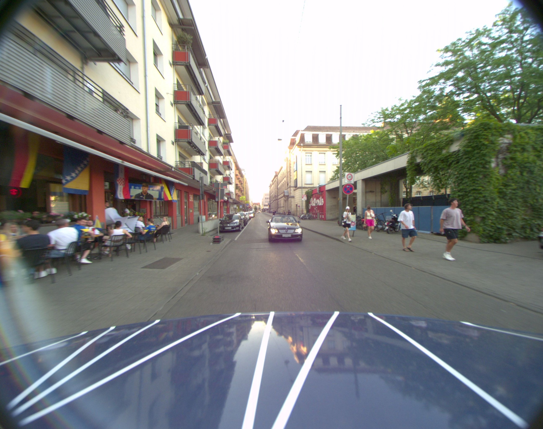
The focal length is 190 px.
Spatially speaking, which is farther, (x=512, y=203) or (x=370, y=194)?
(x=370, y=194)

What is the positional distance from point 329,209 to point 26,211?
26496mm

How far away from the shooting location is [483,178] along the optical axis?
313 inches

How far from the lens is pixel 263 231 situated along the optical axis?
1565 centimetres

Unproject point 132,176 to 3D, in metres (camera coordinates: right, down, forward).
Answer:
(-7.04, -1.99, 9.58)

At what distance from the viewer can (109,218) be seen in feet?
26.4

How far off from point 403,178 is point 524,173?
9.19 meters

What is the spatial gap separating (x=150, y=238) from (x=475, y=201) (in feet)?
43.9

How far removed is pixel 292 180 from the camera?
171 feet

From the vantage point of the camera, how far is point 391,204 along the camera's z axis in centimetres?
1639

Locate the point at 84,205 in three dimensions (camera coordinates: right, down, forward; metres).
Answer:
(-7.03, -0.41, 7.12)

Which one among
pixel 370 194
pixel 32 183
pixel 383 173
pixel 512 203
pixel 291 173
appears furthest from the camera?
pixel 291 173

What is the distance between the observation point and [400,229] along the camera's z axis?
7.28m

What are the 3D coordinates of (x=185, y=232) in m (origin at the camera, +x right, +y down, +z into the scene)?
(-6.03, 1.12, 13.15)

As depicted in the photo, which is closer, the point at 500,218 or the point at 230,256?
the point at 230,256

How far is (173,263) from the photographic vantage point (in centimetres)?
639

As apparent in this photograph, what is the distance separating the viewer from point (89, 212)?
282 inches

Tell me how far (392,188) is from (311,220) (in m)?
12.1

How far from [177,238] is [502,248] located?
15091 millimetres

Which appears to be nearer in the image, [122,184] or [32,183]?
[32,183]

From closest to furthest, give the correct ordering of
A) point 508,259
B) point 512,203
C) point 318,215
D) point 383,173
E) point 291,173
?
point 508,259 → point 512,203 → point 383,173 → point 318,215 → point 291,173

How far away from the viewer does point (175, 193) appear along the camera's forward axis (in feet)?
46.6

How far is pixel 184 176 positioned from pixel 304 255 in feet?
32.7
